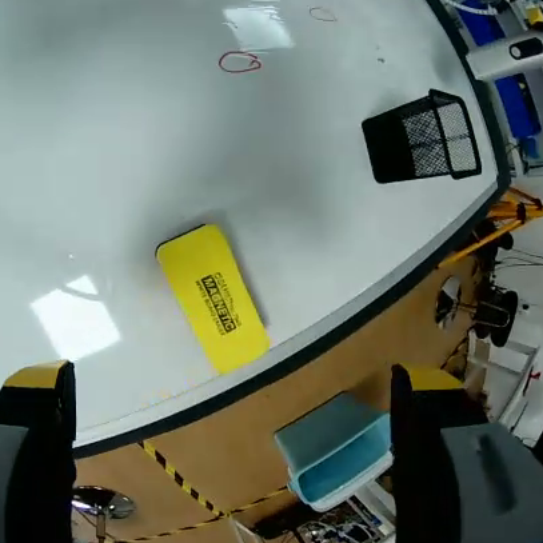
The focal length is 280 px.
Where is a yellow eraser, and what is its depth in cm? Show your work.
Pixel: (198, 263)
Edge pixels: (184, 313), (245, 284)
Span in pixels = √((245 - 184)² + (313 - 284)²) = 68 px
Physical span ≈ 4.7 cm
Depth = focal length · physical span / span in pixels = 280 · 4.7 / 68 = 19.4 cm
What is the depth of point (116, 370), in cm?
20.2
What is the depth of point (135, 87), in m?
0.192
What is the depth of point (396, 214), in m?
0.276
